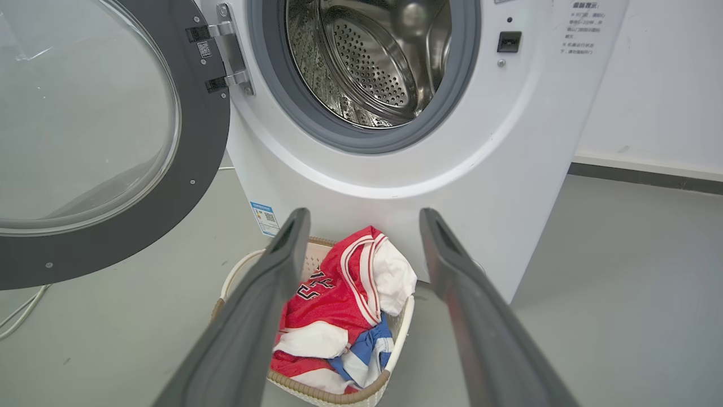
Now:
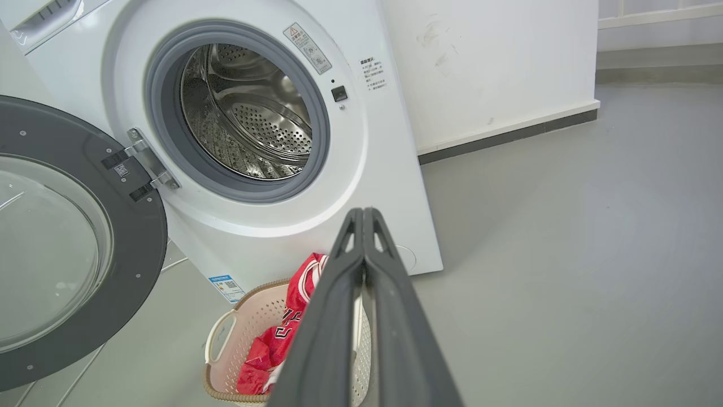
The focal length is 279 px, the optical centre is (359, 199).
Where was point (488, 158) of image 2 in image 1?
[598, 191]
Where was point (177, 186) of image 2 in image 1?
[251, 93]
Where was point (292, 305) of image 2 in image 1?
[326, 270]
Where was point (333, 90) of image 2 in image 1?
[502, 34]
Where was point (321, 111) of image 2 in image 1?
[469, 59]
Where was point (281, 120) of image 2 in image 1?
[383, 57]
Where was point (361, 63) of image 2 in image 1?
[574, 6]
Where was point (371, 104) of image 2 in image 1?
[551, 74]
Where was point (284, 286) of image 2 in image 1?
[325, 247]
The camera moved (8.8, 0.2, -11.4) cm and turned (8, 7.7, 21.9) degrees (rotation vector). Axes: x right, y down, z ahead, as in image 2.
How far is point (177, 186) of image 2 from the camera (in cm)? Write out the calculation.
Same point in image 1: (251, 93)
Lens distortion: small
With the camera's turn undone = (251, 93) rotated by (-8, -7.7, -21.9) degrees = (184, 185)
Disparity in x = 184 - 177 = 7 px, too small to triangulate
Depth by eye: about 59.5 cm
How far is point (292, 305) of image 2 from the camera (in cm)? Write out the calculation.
Same point in image 1: (326, 270)
Lens distortion: small
With the camera's turn undone = (326, 270) rotated by (-8, -7.7, -21.9) degrees = (324, 329)
Disparity in x = 324 - 292 = 32 px
Pixels from centre = 324 - 359 = -35 px
Depth = (focal length * move right - pixels from centre * move ahead) / disparity = (279 * 8.8 - (-35) * (-11.4)) / 32 = (2455.2 - 399) / 32 = 2056.2 / 32 = 64.3 cm
